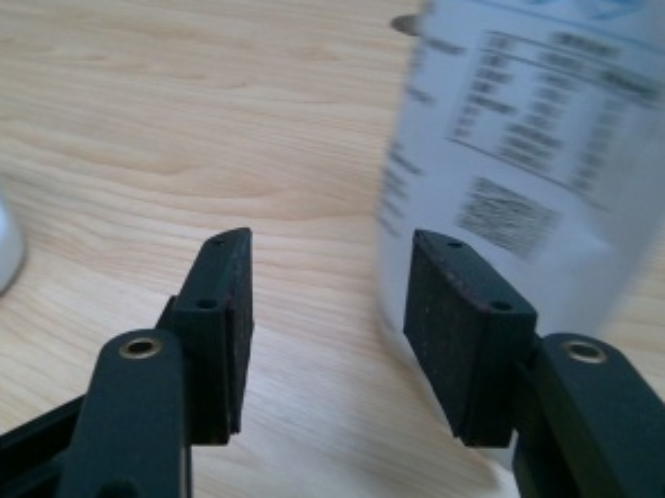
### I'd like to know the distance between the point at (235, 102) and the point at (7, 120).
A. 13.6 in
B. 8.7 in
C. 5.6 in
C.

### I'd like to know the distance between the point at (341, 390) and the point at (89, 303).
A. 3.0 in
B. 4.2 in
B.

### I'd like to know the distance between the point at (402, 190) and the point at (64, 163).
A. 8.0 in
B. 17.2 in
A.

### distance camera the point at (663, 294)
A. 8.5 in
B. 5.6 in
A.

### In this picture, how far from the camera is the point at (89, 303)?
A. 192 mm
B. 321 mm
A.

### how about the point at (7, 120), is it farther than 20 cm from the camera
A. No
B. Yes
B.

